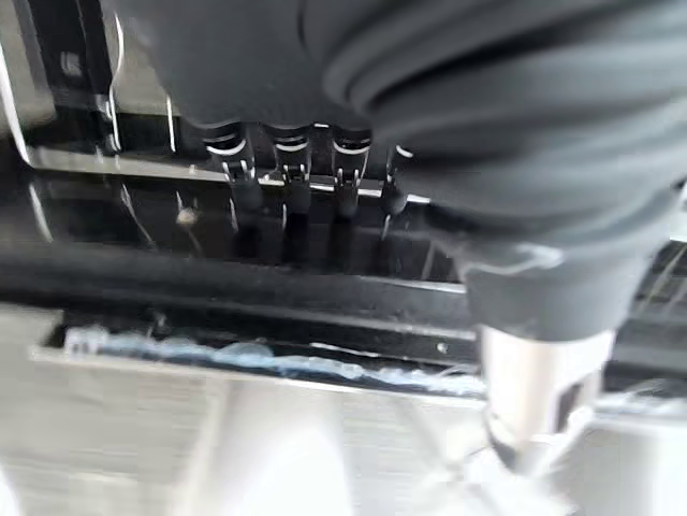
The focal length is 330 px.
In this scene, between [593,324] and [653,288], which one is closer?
[593,324]

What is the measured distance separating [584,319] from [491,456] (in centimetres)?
15.0

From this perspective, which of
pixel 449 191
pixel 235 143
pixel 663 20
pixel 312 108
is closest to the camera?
pixel 663 20

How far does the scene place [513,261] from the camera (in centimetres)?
5.9

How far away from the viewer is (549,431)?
0.079 metres

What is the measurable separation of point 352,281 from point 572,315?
0.094 metres

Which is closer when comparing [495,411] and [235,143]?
[495,411]

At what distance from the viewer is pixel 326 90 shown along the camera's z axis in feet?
0.236

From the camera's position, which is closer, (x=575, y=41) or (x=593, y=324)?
(x=575, y=41)

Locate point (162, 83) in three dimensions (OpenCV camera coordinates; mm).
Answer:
(-47, -48, 84)

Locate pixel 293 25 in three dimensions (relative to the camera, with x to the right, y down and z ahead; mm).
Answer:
(-10, -46, 61)

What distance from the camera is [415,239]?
0.163m

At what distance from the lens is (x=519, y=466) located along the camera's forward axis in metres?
0.089

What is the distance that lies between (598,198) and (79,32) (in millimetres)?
232

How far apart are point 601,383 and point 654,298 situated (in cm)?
5.1

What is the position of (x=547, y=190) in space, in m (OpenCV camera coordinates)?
(0.029, -0.013, 0.050)

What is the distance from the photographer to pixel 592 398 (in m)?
0.077

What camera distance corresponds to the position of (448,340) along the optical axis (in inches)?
5.74

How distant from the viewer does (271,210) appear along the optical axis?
160 mm

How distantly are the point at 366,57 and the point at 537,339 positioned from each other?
61mm

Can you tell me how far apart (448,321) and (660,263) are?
0.120 m

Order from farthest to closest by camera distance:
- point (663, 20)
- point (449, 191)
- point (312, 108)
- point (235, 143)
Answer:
point (235, 143)
point (312, 108)
point (449, 191)
point (663, 20)

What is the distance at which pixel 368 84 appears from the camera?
61 mm
